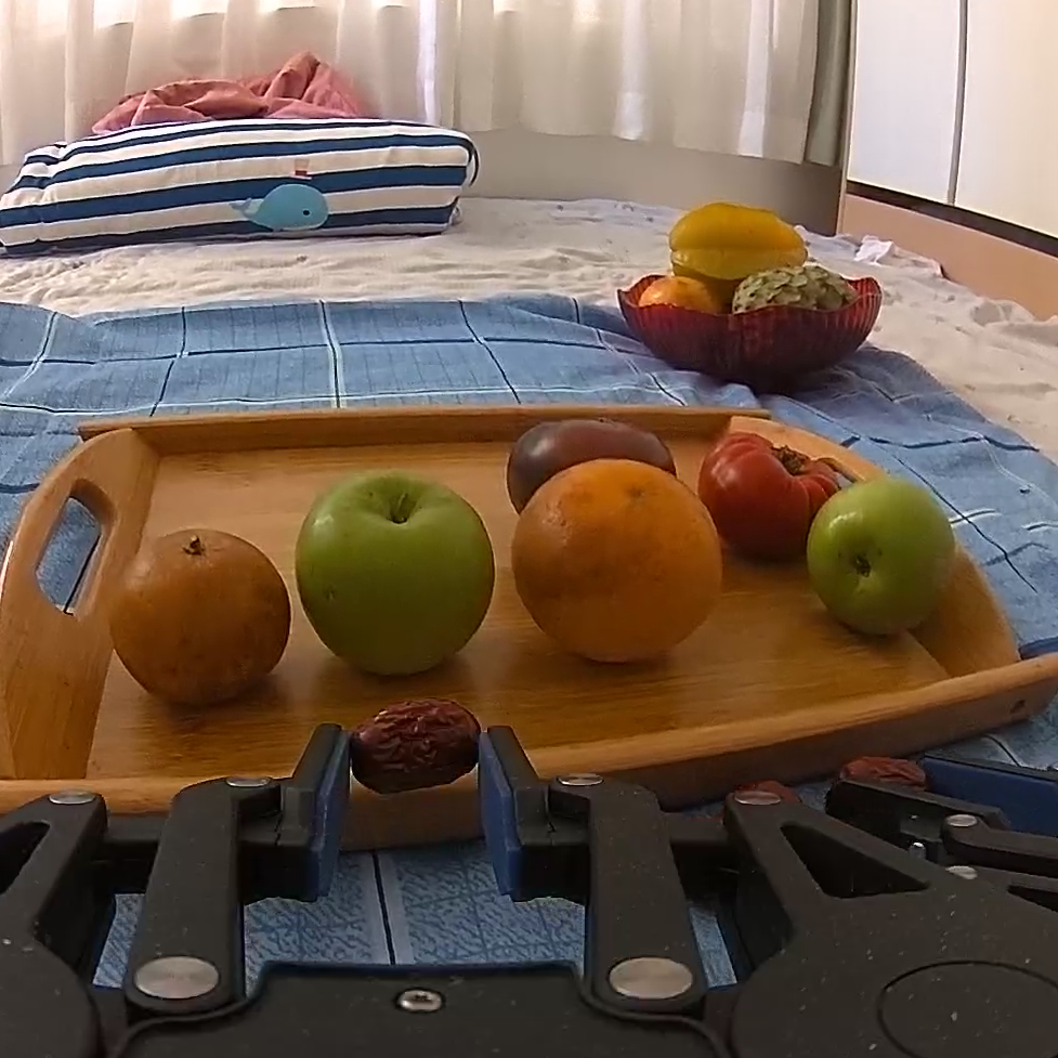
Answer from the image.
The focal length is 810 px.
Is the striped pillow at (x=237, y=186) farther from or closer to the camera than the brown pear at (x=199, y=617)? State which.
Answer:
Farther
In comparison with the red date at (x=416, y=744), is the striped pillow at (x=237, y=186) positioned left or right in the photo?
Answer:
Left
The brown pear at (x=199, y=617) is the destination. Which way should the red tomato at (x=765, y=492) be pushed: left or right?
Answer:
Left
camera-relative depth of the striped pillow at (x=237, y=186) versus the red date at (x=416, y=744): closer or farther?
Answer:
Farther
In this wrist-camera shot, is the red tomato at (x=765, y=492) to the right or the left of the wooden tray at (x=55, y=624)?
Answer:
Right
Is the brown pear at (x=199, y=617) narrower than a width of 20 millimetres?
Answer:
No
